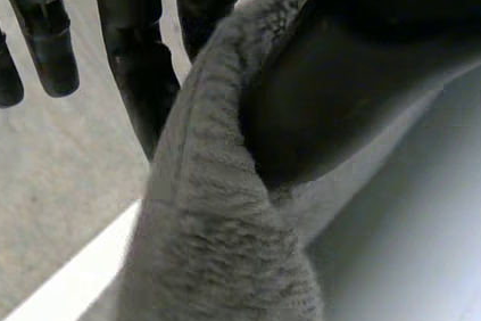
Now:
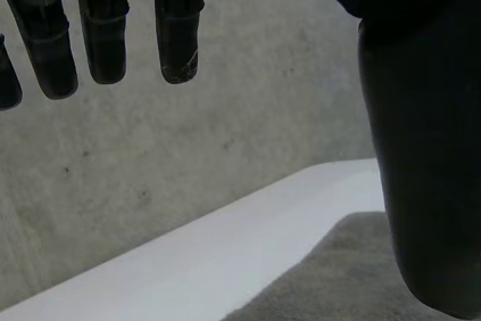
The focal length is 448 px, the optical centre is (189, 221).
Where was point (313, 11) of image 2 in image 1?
out of view
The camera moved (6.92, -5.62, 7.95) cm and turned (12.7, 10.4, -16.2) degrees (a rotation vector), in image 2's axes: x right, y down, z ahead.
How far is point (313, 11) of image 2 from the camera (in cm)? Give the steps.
Same point in image 1: out of view, so can't triangulate
Depth by eye ~ 97.3 cm
